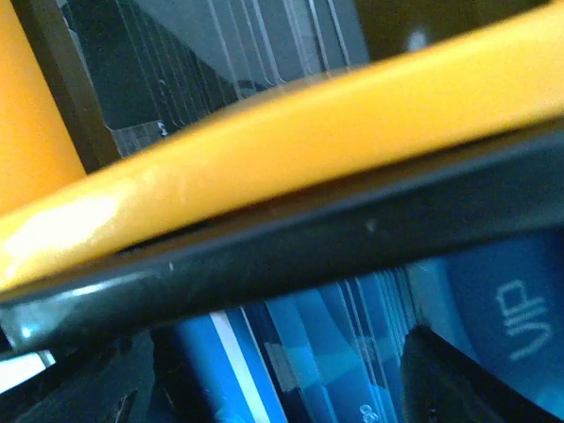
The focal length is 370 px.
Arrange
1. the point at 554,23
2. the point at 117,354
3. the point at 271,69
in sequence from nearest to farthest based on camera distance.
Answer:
1. the point at 554,23
2. the point at 117,354
3. the point at 271,69

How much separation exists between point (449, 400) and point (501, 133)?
0.178ft

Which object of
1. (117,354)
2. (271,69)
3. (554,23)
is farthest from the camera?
(271,69)

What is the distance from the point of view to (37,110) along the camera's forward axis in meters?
0.110

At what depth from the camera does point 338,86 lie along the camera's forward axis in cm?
3.9

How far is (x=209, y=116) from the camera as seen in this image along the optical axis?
10.0cm

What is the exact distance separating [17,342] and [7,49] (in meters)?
0.096

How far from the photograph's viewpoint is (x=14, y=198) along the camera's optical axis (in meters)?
0.097

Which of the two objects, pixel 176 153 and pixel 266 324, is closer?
pixel 176 153

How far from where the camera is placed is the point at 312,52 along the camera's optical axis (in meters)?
0.091

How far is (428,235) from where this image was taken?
0.038 meters

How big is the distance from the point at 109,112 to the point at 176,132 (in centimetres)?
2.1

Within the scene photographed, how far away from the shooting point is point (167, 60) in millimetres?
99

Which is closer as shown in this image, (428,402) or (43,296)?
(43,296)

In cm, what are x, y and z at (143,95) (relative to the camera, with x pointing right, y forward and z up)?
(-3.9, 10.2, 3.2)

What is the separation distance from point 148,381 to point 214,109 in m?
0.072

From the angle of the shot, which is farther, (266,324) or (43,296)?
(266,324)

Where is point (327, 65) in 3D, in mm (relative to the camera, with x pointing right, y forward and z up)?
(11, 91, 36)

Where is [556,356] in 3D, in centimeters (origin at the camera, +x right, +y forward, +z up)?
(7.4, 10.0, -3.9)

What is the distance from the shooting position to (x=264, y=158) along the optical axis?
0.041 meters

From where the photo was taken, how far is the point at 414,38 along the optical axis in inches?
3.49

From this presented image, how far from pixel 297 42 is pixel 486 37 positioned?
0.208 feet

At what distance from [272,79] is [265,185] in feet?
0.200
